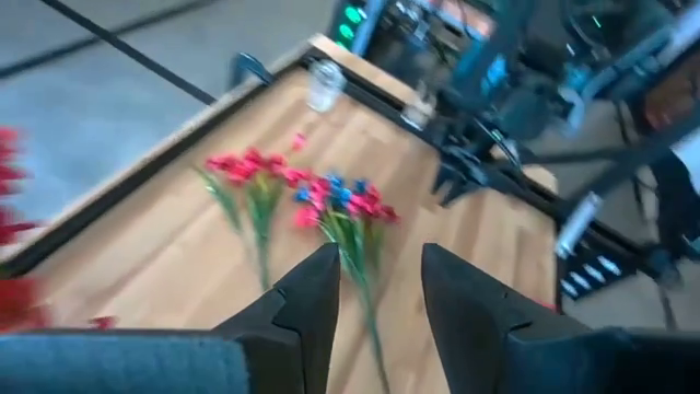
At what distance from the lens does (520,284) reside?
68.6 centimetres

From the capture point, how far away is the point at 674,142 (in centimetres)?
64.0

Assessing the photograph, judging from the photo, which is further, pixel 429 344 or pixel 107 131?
pixel 107 131

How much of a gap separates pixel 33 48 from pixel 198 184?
1.818 metres

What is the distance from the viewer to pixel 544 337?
0.185 feet

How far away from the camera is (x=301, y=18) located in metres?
2.689

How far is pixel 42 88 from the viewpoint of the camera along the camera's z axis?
5.117 ft

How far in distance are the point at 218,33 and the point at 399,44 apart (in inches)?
50.00

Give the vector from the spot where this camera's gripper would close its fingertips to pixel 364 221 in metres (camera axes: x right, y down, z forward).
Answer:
(0.011, 0.018, 0.498)

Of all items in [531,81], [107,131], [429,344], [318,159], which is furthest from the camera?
[107,131]

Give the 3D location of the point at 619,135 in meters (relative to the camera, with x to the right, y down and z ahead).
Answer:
(2.492, -0.603, 3.266)

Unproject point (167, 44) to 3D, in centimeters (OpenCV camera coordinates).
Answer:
(-105.9, -89.3, 201.6)

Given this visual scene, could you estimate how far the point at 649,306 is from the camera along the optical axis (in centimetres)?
211.9

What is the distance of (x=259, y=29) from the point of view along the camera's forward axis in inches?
95.40

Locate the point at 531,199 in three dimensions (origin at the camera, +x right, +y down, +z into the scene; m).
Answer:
(0.428, 0.000, 0.845)

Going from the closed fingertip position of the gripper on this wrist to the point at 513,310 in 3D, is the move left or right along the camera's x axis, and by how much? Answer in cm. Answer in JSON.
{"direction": "right", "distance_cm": 2.0}

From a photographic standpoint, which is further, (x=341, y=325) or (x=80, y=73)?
(x=80, y=73)

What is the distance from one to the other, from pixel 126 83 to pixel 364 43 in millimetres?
1221

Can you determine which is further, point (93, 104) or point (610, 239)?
point (93, 104)

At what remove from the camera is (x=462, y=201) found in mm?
769

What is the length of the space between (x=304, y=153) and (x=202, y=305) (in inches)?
13.30

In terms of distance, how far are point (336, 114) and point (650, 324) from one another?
2.336 m

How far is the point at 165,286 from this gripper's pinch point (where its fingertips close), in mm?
446

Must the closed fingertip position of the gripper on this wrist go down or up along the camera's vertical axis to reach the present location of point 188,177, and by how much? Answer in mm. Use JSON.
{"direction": "up", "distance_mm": 55}

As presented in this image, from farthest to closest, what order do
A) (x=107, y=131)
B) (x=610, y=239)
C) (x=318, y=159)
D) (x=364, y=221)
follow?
(x=107, y=131) > (x=610, y=239) > (x=318, y=159) > (x=364, y=221)

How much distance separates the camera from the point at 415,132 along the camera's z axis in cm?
85.3

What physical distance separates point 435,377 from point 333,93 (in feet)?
1.874
